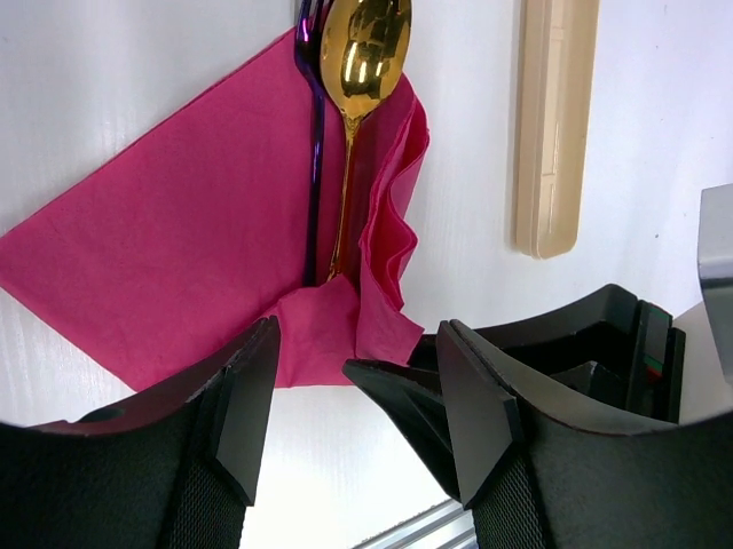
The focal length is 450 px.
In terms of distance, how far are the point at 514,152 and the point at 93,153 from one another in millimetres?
247

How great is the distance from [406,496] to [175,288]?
0.23m

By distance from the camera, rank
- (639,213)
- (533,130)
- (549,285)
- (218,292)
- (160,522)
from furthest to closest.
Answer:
(639,213), (549,285), (533,130), (218,292), (160,522)

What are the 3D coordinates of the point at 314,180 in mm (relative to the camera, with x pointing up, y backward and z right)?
(48, -224, -26)

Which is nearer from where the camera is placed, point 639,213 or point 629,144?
point 629,144

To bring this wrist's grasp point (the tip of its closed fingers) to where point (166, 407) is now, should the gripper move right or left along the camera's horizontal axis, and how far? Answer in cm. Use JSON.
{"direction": "left", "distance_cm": 3.1}

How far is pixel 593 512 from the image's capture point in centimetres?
5.7

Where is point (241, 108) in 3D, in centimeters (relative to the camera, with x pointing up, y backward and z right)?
(7.5, -19.8, -5.6)

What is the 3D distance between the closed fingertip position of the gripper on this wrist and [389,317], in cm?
4.4

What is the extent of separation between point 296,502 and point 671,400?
0.22m

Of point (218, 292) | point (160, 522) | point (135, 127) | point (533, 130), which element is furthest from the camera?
point (533, 130)

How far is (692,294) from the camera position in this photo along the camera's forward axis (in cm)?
53.7

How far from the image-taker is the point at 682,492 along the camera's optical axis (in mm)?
42

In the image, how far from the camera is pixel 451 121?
267mm

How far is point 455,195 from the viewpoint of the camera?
282mm

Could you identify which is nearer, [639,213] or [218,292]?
[218,292]

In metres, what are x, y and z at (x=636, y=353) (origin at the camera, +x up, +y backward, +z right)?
(-0.024, -0.141, 0.085)

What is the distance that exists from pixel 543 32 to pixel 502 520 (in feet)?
0.94

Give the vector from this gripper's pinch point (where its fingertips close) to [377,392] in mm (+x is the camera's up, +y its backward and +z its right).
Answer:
(-35, -57, 8)

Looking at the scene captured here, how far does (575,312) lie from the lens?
0.17 metres

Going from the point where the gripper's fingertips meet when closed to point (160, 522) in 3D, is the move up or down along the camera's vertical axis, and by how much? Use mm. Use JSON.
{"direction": "down", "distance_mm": 19}

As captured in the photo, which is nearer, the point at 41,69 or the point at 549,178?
the point at 41,69

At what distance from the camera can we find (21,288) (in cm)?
16.7

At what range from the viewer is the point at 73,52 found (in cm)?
16.1

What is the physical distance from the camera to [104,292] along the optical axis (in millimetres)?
184

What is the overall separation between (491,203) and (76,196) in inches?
9.31

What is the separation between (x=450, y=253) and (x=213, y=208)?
0.15 metres
